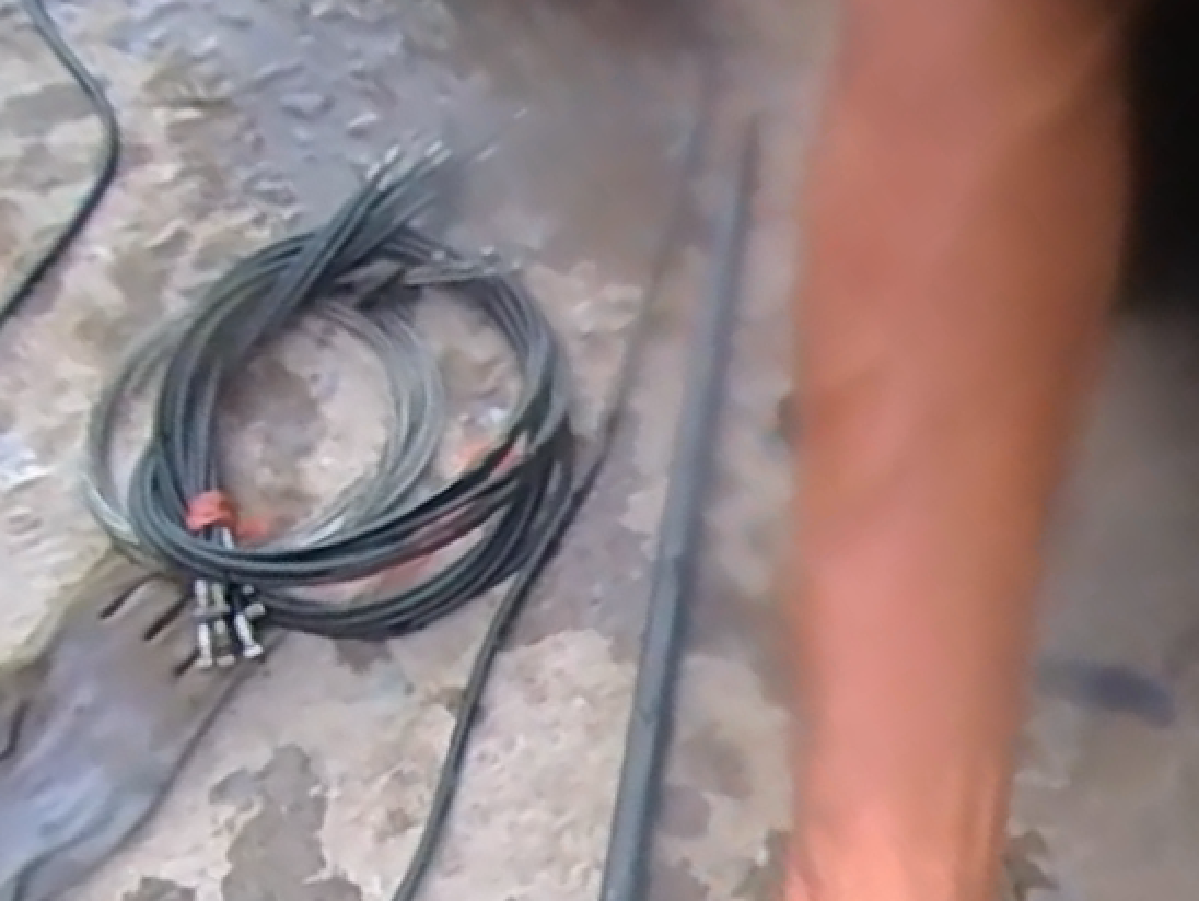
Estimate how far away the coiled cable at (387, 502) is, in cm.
58.1
